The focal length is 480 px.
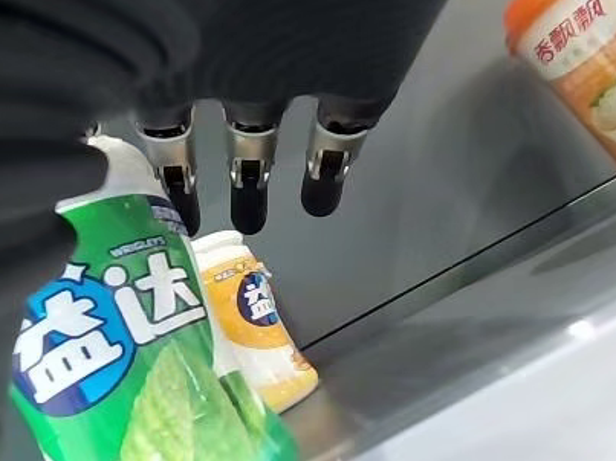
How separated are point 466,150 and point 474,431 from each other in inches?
10.84

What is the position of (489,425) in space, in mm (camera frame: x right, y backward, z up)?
(36, -102, -40)

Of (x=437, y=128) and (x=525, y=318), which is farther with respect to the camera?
(x=437, y=128)

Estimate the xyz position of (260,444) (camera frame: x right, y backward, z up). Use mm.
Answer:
(-10, -98, -45)

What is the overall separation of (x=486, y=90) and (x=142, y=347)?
1.065ft

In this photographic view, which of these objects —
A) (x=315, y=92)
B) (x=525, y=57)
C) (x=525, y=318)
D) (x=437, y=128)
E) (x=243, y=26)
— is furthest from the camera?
(x=437, y=128)

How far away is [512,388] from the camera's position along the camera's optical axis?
0.344 feet

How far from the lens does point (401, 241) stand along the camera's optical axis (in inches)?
13.34

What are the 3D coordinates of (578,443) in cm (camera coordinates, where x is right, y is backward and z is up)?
(5.3, -10.3, -4.3)

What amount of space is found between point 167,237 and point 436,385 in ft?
0.245

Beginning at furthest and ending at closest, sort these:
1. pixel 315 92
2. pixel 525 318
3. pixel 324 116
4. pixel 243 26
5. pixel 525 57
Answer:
1. pixel 525 57
2. pixel 525 318
3. pixel 324 116
4. pixel 315 92
5. pixel 243 26

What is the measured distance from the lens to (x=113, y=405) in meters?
0.088

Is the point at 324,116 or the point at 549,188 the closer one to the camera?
the point at 324,116

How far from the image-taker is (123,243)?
99 millimetres

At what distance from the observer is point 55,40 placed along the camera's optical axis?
4.6 cm

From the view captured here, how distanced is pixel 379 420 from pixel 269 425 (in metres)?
0.029

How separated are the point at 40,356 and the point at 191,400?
0.104ft

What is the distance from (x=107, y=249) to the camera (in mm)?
97

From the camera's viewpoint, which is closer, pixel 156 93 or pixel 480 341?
pixel 156 93

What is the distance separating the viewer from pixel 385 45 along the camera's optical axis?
75mm

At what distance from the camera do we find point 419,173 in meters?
0.346

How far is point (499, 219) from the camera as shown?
346mm

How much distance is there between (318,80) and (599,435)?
0.292 ft
